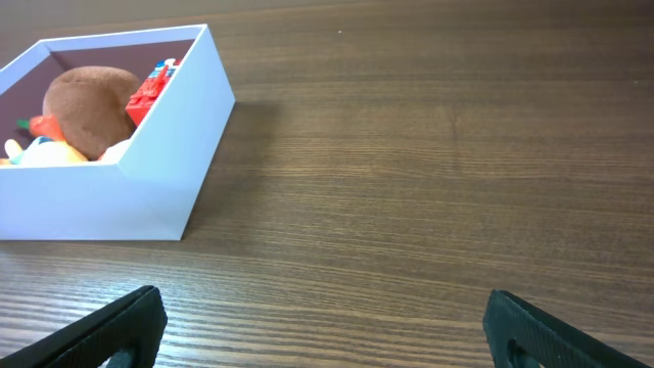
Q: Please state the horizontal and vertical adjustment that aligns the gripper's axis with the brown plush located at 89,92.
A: left 8.0 in, then up 1.0 in
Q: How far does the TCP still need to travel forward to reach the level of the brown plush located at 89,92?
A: approx. 8.5 in
